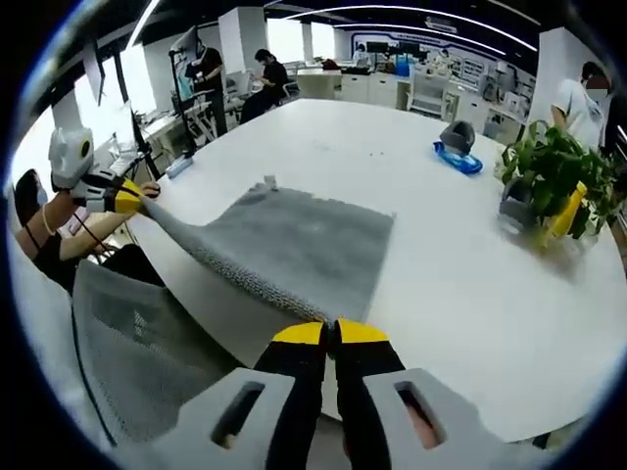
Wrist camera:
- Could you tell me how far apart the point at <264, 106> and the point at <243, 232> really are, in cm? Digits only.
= 266.9
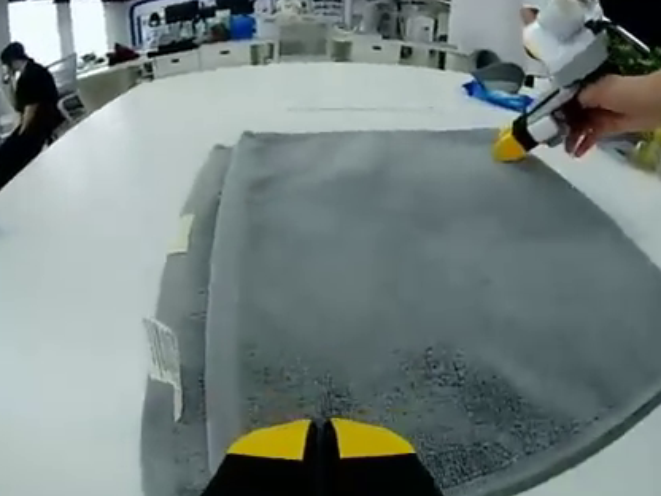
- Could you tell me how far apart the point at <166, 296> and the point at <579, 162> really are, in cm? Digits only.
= 53.9
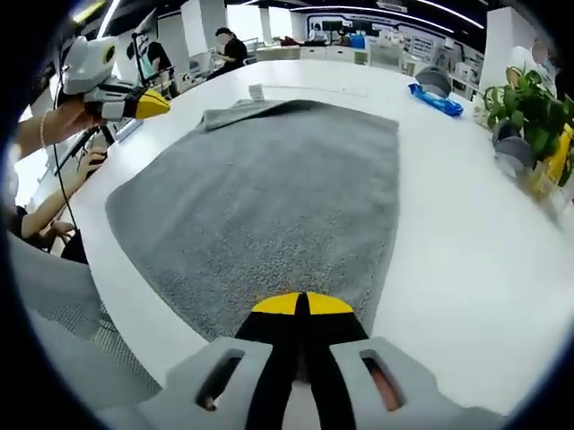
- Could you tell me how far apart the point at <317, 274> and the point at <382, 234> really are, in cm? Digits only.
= 6.5
